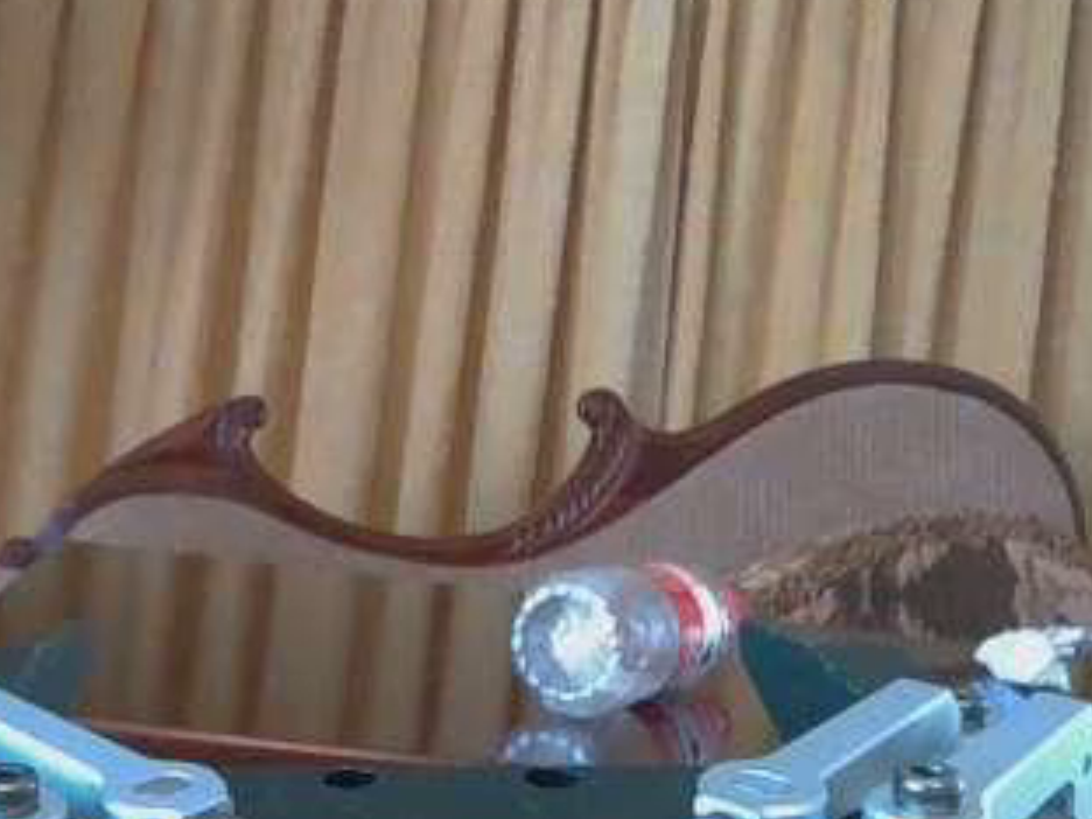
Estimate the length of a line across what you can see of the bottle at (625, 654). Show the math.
Actual size ≈ 6.0 cm
Opposite edges: (621, 570), (629, 706)
Size in the image = √((629 − 621)² + (706 − 570)²) = 136 px
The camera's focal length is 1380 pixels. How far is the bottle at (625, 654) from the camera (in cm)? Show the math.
Depth = focal length × actual size / size in the image = 1380 × 6.0 / 136 = 60.9 cm
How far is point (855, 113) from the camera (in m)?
2.784
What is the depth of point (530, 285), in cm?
267.6
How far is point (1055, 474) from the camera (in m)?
2.178
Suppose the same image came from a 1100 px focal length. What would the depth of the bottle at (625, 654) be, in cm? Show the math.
Depth = focal length × actual size / size in the image = 1100 × 6.0 / 136 = 48.5 cm
